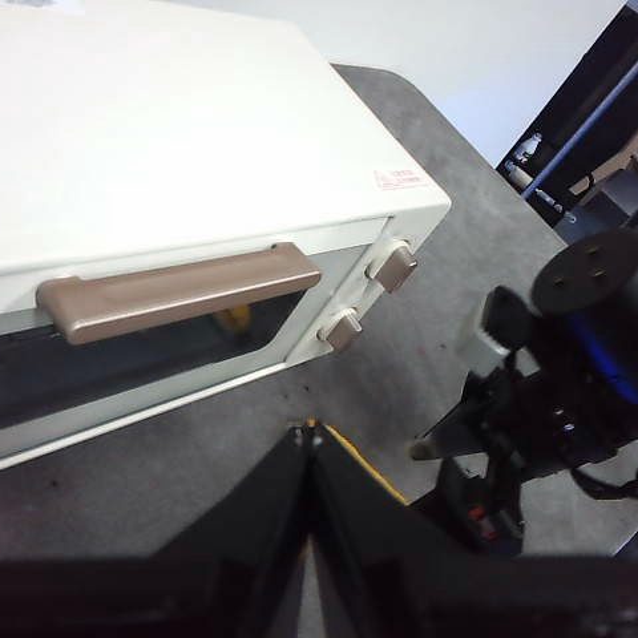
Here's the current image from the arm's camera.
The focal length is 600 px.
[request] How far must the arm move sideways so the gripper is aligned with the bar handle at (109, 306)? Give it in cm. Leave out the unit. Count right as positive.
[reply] -8.0
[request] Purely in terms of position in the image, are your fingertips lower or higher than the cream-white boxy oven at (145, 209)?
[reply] lower
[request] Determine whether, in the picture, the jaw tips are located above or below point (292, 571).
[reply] above
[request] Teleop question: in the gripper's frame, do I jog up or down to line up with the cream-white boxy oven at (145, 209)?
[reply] up
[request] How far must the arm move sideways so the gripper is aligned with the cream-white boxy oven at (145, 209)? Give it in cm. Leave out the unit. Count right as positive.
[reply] -7.4
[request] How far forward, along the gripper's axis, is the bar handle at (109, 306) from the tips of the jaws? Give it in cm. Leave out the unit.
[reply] 12.3
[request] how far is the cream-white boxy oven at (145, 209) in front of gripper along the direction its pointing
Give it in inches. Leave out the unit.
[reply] 6.6
